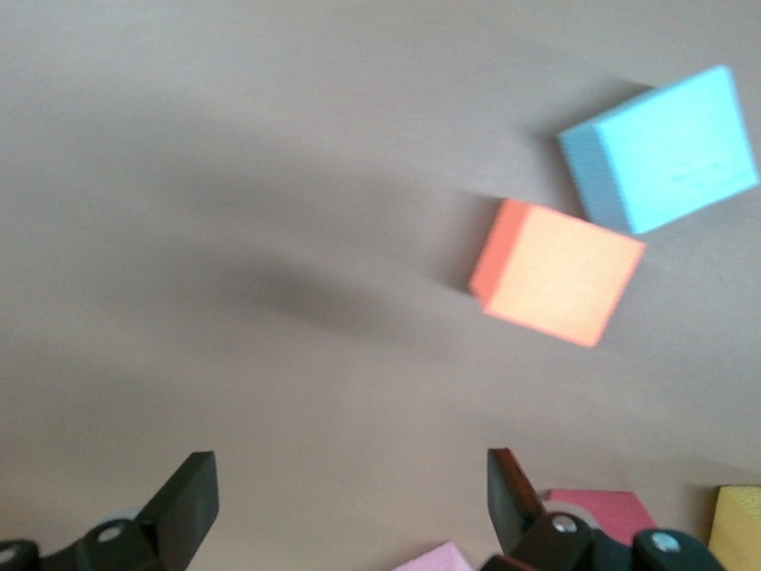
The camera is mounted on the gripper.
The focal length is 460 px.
Input: If you covered the half of the photo that doesn't show the cube seen at (735, 534), which half would stay visible, right or left?
1. right 2. left
Output: 1.
Input: If the image were flipped so that left becomes right, which side of the cube seen at (735, 534) would the orange block seen at (553, 273) be on, left or right?
1. right 2. left
Output: 1.
Input: If you rotated this photo by 180 degrees, would the blue block seen at (664, 155) be the lower of the two, compared with the orange block seen at (553, 273)?
1. yes 2. no
Output: 1.
Input: Using top-left origin pixel coordinates, which of the blue block seen at (664, 155) or the cube seen at (735, 534) has the maximum vertical coordinate?
1. the blue block 2. the cube
Output: 2.
